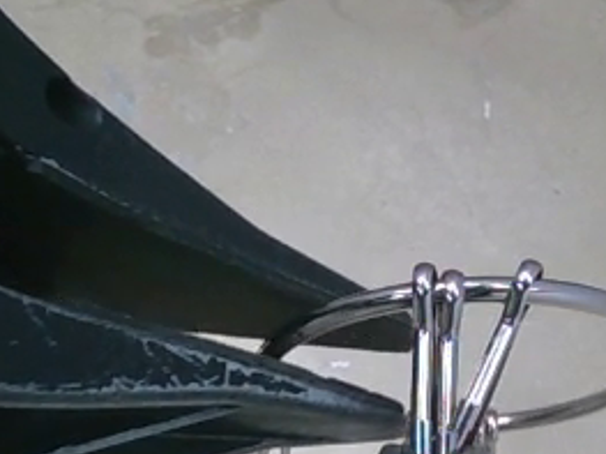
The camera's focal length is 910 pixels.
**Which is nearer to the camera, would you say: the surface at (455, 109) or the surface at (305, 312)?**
That would be the surface at (305, 312).

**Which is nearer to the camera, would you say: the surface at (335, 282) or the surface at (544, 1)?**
That would be the surface at (335, 282).

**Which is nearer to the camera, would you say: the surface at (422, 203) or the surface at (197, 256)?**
That would be the surface at (197, 256).

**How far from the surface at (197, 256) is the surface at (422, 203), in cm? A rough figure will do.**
I get 27 centimeters.

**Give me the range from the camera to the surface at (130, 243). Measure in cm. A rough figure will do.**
Roughly 16 centimeters from the viewpoint.

